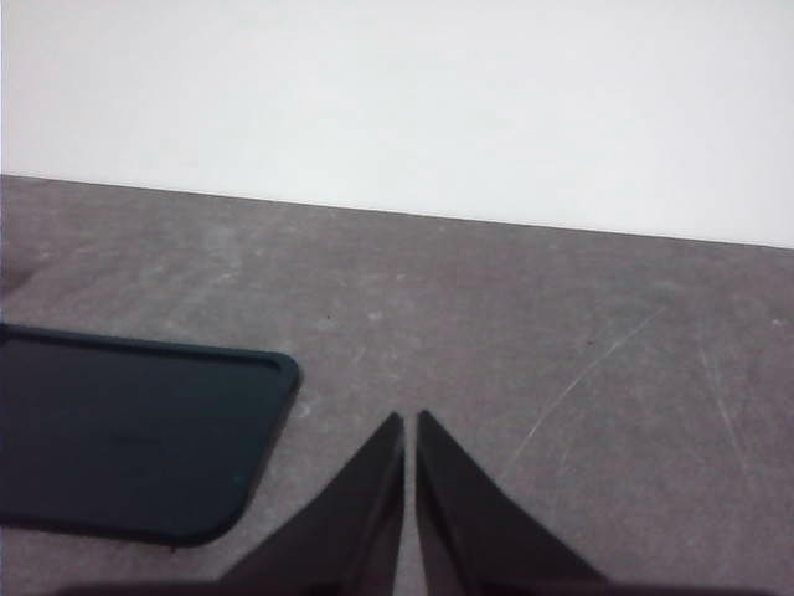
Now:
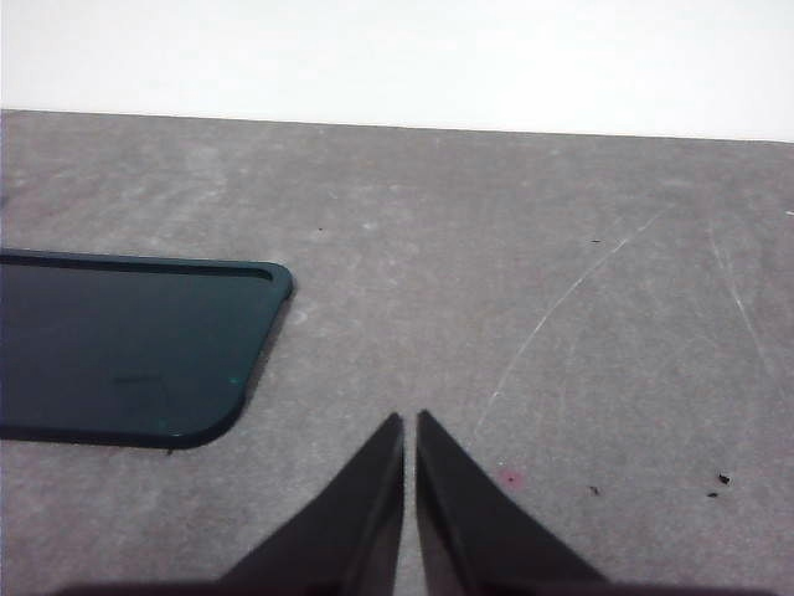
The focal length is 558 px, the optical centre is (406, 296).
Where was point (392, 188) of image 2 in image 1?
[398, 277]
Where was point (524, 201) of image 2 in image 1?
[522, 297]
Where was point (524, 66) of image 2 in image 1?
[526, 166]
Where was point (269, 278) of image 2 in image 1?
[277, 369]
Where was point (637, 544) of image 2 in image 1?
out of view
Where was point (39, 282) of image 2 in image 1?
[57, 363]
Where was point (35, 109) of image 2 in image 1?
[62, 180]
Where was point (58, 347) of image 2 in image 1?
[72, 432]
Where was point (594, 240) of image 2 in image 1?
[588, 341]
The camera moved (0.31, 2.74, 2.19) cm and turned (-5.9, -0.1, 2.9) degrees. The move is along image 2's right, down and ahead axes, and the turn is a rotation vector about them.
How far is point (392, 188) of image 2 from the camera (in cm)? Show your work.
Same point in image 1: (398, 277)
Lens distortion: small
Corrected for the turn = (398, 277) rotated by (5.9, 0.1, -2.9) degrees = (396, 220)
Parallax in y = 220 - 188 = 32 px
Pixels from centre = 220 - 296 = -76 px
Depth = (focal length × move down - pixels from centre × move ahead) / parallax = (558 × 2.74 - (-76) × 2.19) / 32 = (1528.92 - (-166.44)) / 32 = 1695.36 / 32 = 53.0 cm
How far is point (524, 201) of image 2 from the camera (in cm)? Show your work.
Same point in image 1: (522, 297)
Lens distortion: small
Corrected for the turn = (522, 297) rotated by (5.9, 0.1, -2.9) degrees = (522, 233)
Parallax in y = 233 - 201 = 32 px
Pixels from centre = 233 - 296 = -63 px
Depth = (focal length × move down - pixels from centre × move ahead) / parallax = (558 × 2.74 - (-63) × 2.19) / 32 = (1528.92 - (-137.97)) / 32 = 1666.89 / 32 = 52.1 cm
